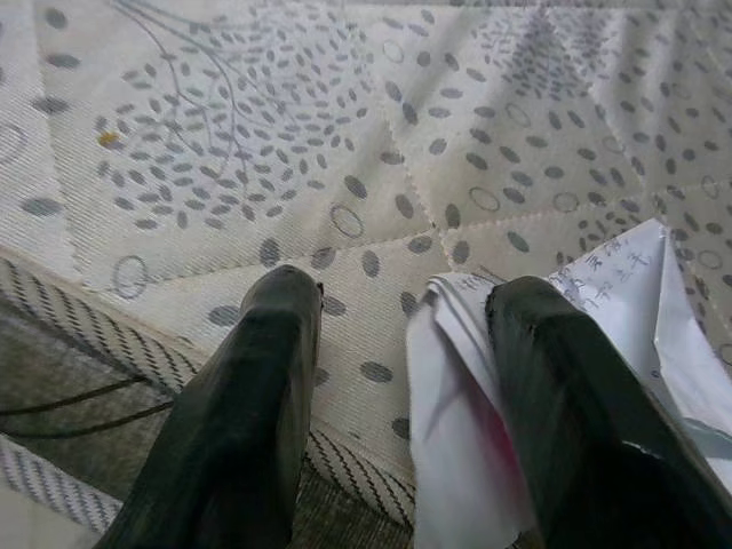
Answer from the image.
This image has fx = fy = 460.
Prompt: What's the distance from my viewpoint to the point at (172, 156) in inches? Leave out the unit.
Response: 5.0

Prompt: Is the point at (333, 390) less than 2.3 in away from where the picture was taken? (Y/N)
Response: N

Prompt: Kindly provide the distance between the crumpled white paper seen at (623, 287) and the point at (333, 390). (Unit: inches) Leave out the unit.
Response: 3.4

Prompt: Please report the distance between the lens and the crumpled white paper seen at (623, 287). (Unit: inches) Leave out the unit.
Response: 5.1

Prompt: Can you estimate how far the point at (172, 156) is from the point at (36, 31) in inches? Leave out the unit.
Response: 2.1

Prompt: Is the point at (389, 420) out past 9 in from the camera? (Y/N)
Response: N

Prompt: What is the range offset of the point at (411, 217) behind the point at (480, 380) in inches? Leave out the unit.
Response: 1.3

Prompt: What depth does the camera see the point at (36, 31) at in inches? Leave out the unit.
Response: 5.1

